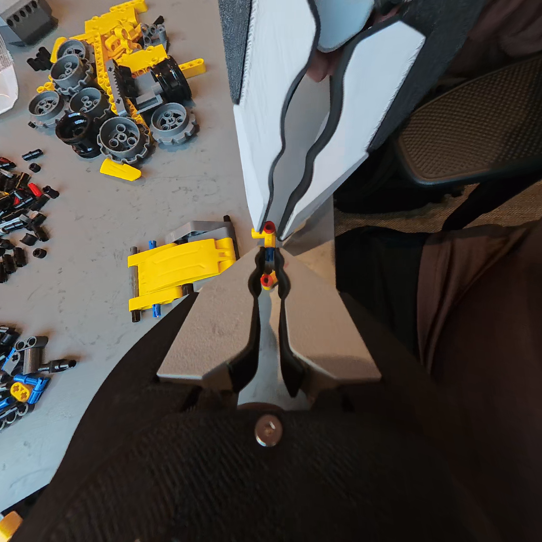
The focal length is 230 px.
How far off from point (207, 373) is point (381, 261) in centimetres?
23.4

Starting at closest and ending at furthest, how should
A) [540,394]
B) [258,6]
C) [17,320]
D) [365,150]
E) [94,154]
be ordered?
[258,6], [365,150], [540,394], [17,320], [94,154]

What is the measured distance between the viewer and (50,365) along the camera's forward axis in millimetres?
149

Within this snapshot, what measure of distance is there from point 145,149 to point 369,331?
0.713 ft

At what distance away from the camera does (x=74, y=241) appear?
0.595 ft

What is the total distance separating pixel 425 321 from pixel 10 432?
32.8cm

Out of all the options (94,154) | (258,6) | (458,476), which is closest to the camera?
(458,476)

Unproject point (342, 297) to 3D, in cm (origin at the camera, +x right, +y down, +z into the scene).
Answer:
(2.9, 1.1, 9.3)

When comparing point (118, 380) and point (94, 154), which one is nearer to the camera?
point (118, 380)

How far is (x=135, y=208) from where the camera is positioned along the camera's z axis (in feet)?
0.606

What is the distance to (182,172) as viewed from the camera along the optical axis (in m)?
0.190

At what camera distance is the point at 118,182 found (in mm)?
194

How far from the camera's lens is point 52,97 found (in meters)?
0.216

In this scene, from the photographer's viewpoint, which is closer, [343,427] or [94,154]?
[343,427]

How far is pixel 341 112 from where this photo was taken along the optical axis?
9.8cm

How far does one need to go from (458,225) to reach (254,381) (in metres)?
0.449

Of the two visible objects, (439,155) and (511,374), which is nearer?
(511,374)

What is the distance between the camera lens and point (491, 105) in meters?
0.170

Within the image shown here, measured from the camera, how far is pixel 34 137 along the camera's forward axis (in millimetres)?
218

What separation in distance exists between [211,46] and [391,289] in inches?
12.10

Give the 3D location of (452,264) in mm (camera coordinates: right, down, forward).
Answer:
(179, -7, 226)

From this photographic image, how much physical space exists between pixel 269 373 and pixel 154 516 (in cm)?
10.6

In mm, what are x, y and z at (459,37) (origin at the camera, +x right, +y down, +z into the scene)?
(70, -86, 84)
